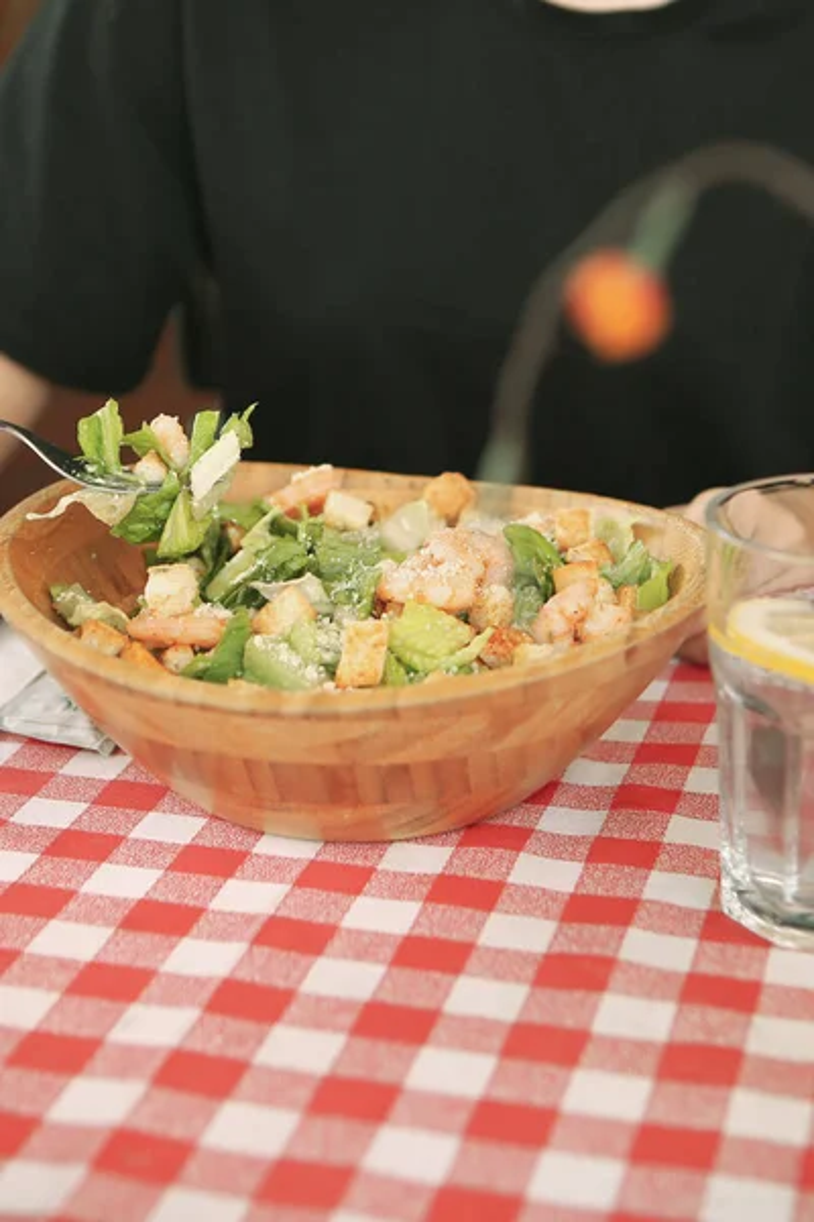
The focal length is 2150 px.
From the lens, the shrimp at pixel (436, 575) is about 81.3 cm away.
